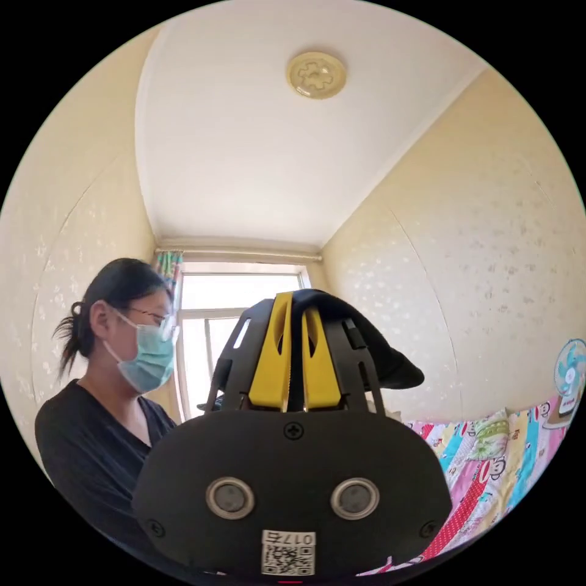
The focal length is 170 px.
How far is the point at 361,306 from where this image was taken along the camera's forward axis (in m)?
1.77

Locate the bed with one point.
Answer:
(467, 495)
